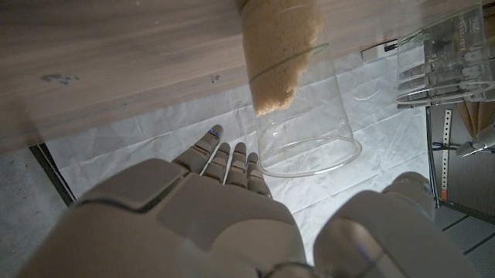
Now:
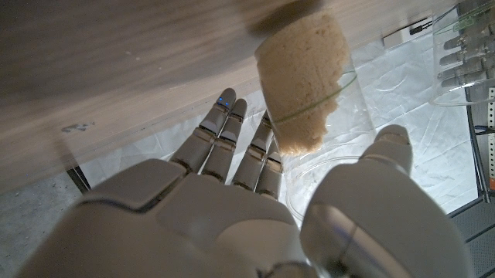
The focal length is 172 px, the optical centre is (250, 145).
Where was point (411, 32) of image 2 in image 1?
[386, 49]
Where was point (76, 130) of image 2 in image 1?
[57, 82]
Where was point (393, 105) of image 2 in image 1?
[366, 113]
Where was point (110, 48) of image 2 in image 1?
out of view
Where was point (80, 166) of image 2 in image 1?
[46, 143]
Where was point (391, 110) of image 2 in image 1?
[365, 117]
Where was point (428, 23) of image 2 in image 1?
[400, 43]
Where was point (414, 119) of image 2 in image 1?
[383, 128]
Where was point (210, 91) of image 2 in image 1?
[199, 70]
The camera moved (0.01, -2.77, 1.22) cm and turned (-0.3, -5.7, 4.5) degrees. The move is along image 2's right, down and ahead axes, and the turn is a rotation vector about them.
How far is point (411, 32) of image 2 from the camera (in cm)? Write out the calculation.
Match in image 1: (386, 49)
Lens distortion: small, but non-square pixels can throw off triangulation
Estimated depth ≈ 62.1 cm
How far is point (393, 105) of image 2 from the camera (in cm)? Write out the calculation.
Match in image 1: (366, 113)
Lens distortion: small
Without the rotation = (366, 113) rotated by (0.3, 5.7, -4.5) degrees = (390, 99)
Parallax in y = 99 - 105 = -6 px, too small to triangulate
Estimated depth ≈ 72.3 cm
